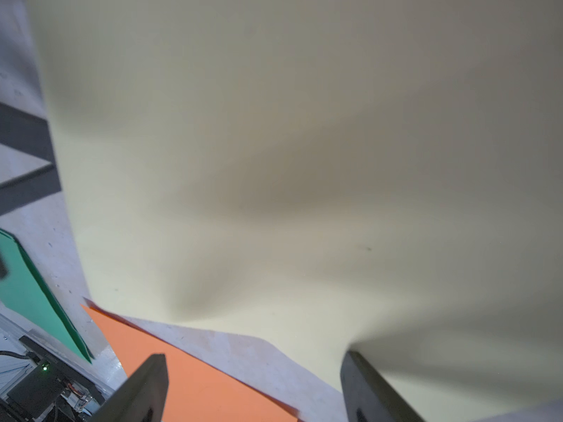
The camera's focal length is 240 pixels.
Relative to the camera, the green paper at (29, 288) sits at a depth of 21.8 cm.
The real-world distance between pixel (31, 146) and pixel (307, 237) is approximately 13.2 cm.
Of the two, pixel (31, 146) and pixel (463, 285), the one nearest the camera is pixel (463, 285).
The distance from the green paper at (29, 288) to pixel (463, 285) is 35.2 cm.
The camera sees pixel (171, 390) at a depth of 20.7 cm.
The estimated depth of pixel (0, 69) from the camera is 8.8 cm.
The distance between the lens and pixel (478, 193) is 5.8 cm.
